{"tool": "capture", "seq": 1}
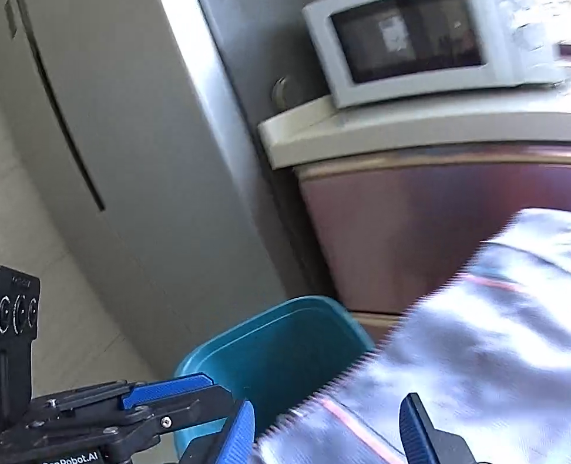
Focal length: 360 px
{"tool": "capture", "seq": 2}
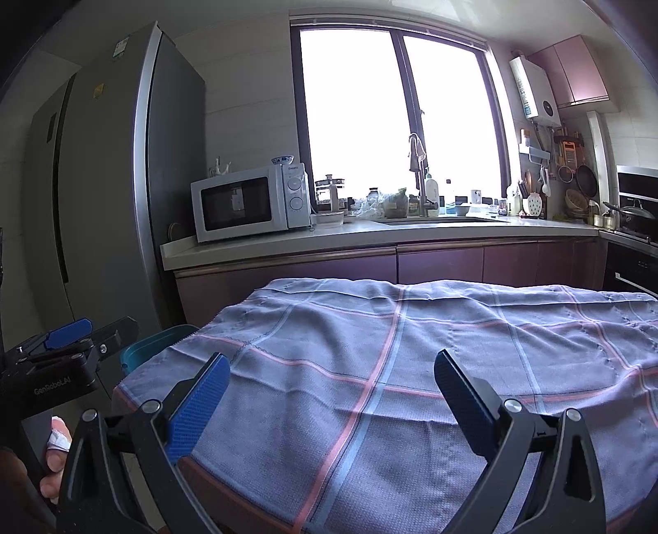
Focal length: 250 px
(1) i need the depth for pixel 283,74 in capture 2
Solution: 0.991 m
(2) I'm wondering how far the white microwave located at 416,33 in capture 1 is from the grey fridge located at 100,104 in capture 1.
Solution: 0.618 m
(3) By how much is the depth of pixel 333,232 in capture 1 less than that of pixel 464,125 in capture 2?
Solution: 0.612 m
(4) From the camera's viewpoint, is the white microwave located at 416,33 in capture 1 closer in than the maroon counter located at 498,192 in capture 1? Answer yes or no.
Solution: no
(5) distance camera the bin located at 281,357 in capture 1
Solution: 0.415 m
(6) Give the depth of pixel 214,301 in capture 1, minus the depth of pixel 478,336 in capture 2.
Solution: 0.523 m
